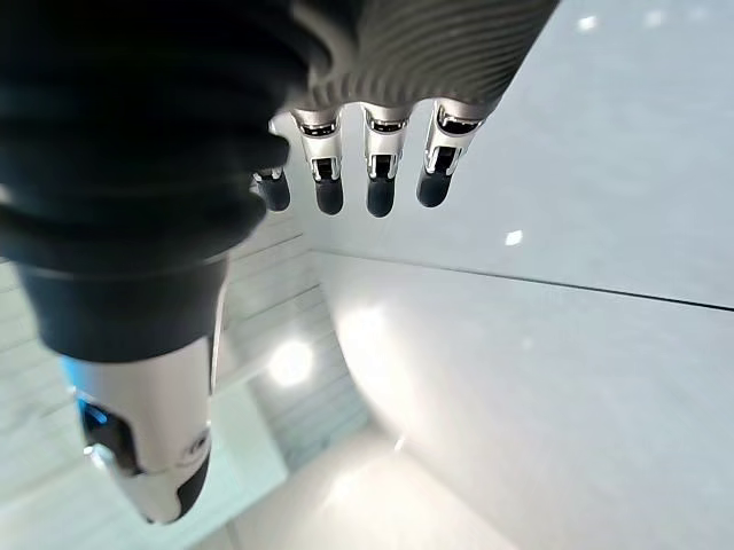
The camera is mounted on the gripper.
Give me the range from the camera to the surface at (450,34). Around 7.6 cm
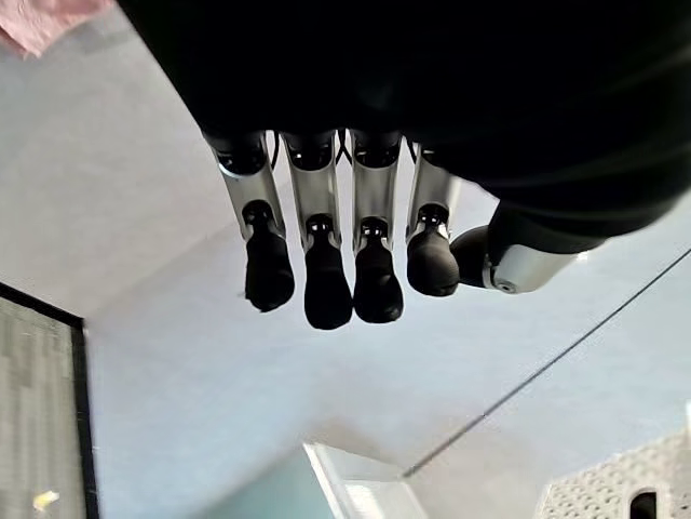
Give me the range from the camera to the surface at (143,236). Around 108.1 cm
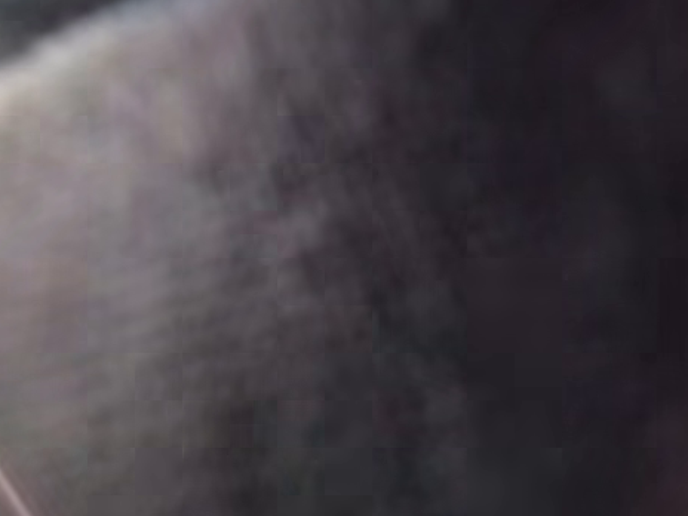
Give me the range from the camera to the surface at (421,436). Around 6.7 cm
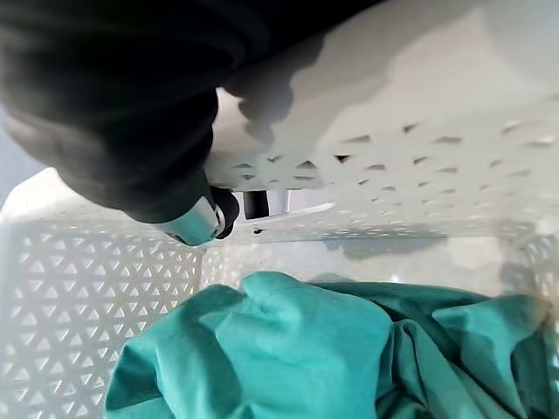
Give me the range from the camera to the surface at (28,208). Around 15.8 cm
